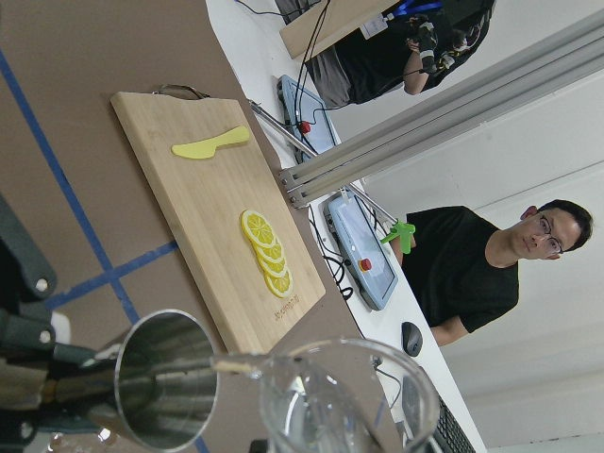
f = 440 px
* **nearer the camera, the spot at pixel 166,94 or the spot at pixel 485,166:** spot at pixel 166,94
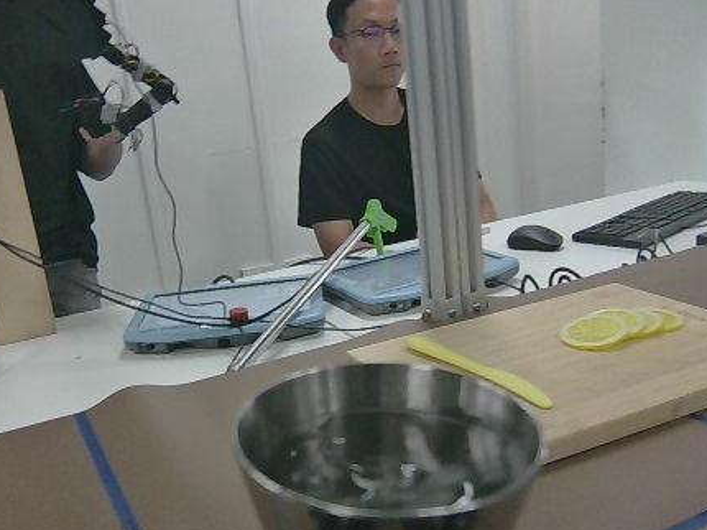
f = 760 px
* **nearer the camera, the spot at pixel 30,242 or the spot at pixel 245,78:** spot at pixel 30,242
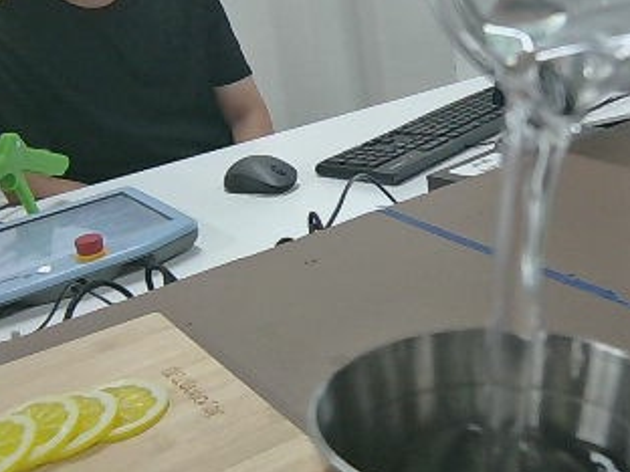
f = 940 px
* **nearer the camera, the spot at pixel 511,364 or the spot at pixel 299,218:** spot at pixel 511,364
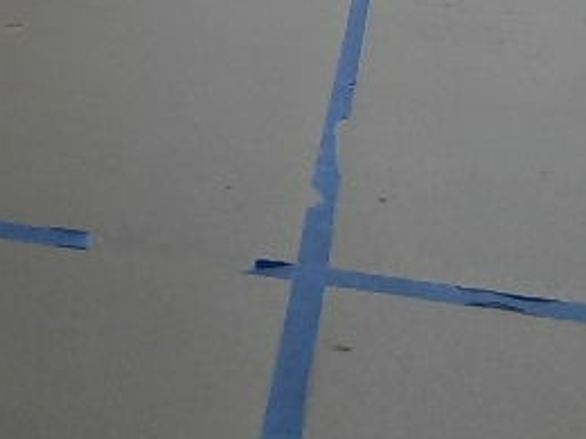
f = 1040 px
* **nearer the camera, the spot at pixel 89,145 or the spot at pixel 508,271:** spot at pixel 508,271
